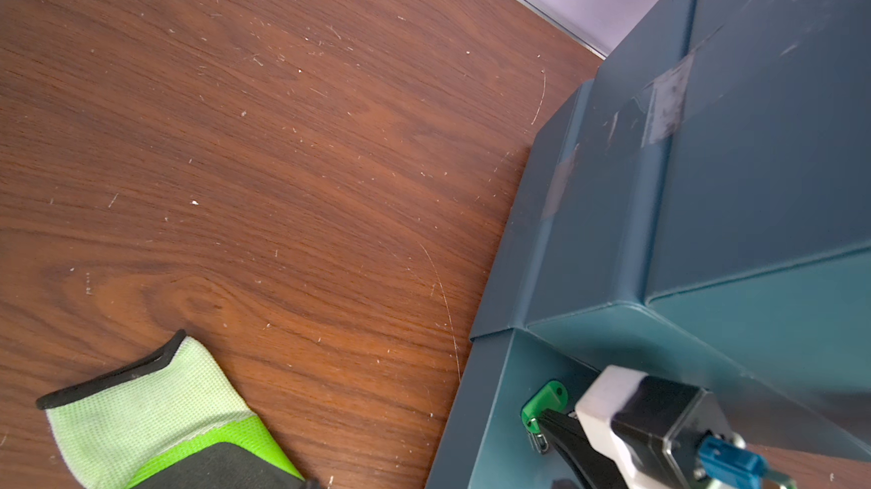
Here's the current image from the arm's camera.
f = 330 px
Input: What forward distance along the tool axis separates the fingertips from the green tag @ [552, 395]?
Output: 14.3 centimeters
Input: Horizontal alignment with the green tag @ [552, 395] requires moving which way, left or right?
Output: right
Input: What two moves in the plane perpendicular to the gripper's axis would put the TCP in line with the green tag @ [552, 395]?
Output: right by 9.4 centimeters, down by 10.0 centimeters
